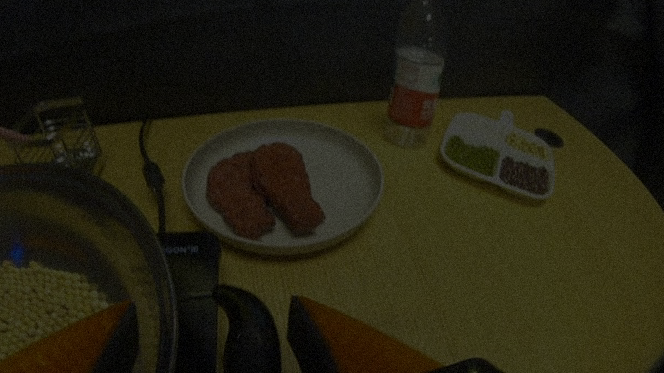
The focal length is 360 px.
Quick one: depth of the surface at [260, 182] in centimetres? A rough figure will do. It's roughly 34 cm from the lens.
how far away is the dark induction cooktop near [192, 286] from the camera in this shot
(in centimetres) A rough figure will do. Roughly 20 cm from the viewpoint.
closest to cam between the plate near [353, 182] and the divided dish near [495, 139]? The plate, by the look of it.
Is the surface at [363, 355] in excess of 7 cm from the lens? yes
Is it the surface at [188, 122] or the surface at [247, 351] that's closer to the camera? Closer: the surface at [247, 351]
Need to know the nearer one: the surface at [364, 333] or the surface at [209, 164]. The closer one is the surface at [364, 333].
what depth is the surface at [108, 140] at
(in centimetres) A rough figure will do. 42 cm from the camera.
